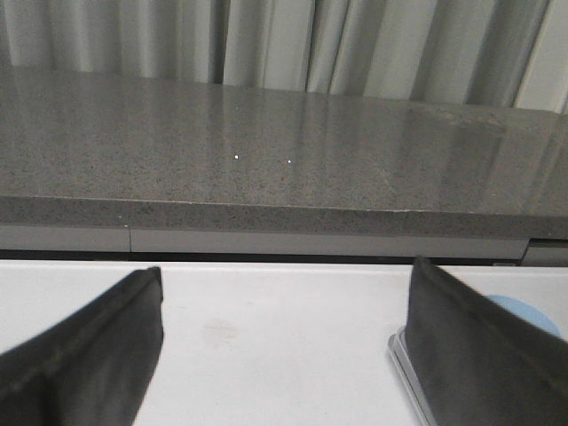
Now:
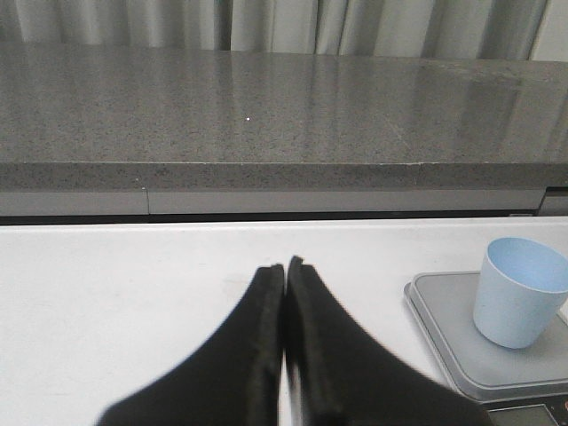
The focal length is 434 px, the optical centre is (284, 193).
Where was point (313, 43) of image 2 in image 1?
[305, 81]
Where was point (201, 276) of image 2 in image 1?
[181, 321]
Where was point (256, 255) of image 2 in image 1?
[239, 299]
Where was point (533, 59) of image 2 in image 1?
[518, 106]
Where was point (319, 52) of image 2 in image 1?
[310, 90]
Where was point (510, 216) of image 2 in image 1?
[494, 265]
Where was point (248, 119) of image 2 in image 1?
[236, 157]
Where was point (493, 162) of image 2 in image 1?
[477, 213]
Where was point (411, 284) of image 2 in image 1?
[395, 336]
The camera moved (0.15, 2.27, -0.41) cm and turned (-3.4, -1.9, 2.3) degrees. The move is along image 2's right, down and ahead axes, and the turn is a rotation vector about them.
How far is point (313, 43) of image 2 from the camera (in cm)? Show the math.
Match in image 1: (305, 81)
Lens distortion: small
With the camera's turn undone = (305, 81) rotated by (3.4, 1.9, -2.3) degrees = (315, 52)
Shift in y = 52 - 43 = 9 px, too small to triangulate
Depth ≈ 113.2 cm
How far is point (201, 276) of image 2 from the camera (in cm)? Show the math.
Match in image 1: (181, 321)
Lens distortion: small
With the camera's turn undone = (181, 321) rotated by (3.4, 1.9, -2.3) degrees = (202, 296)
Shift in y = 296 - 276 = 20 px
Pixels from centre = 296 - 193 = 103 px
Depth = (focal length × move down - pixels from centre × move ahead) / shift = (434 × 2.27 - 103 × (-0.41)) / 20 = (985.18 - (-42.23)) / 20 = 1027.41 / 20 = 51.4 cm
